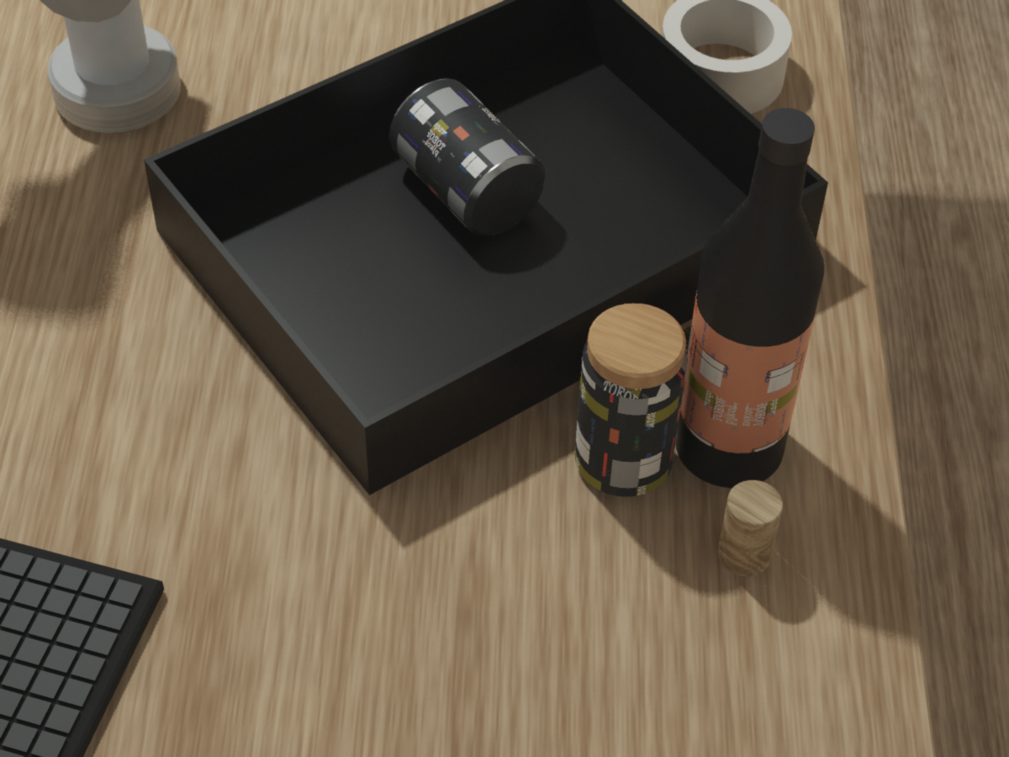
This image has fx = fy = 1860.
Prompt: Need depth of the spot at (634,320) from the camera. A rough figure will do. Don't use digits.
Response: four feet

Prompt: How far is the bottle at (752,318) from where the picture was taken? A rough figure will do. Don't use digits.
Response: four feet

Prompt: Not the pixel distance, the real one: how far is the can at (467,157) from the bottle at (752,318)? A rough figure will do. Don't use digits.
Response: one foot

